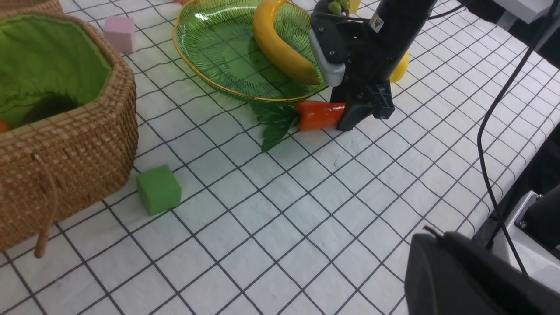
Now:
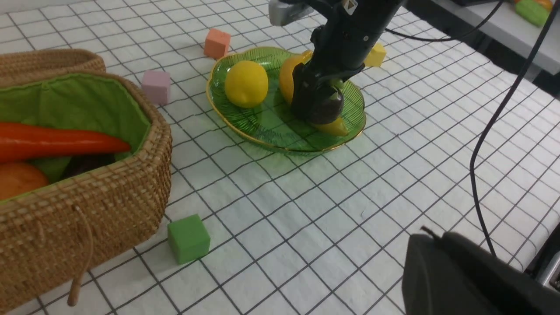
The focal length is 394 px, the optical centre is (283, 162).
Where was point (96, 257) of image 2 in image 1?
[62, 209]
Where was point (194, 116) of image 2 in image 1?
[161, 65]
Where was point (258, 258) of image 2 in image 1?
[232, 207]
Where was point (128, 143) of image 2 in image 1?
[90, 91]
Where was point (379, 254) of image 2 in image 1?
[351, 201]
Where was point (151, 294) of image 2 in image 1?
[123, 245]
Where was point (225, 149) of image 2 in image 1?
[195, 100]
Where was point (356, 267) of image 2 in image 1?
[328, 214]
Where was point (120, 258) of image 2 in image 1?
[89, 211]
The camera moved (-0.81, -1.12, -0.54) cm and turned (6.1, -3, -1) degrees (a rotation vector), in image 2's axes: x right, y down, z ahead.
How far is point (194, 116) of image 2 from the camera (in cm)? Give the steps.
In image 1: (161, 65)
Lens distortion: small
Corrected for the turn = (161, 65) rotated by (-6.1, 3, 1) degrees = (187, 108)
Disparity in y = 108 - 116 = -8 px, too small to triangulate
Depth by eye ~ 61.5 cm
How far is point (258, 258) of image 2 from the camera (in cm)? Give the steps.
In image 1: (232, 207)
Lens distortion: small
Corrected for the turn = (232, 207) rotated by (-6.1, 3, 1) degrees = (251, 249)
Disparity in y = 249 - 258 = -9 px, too small to triangulate
Depth by eye ~ 46.7 cm
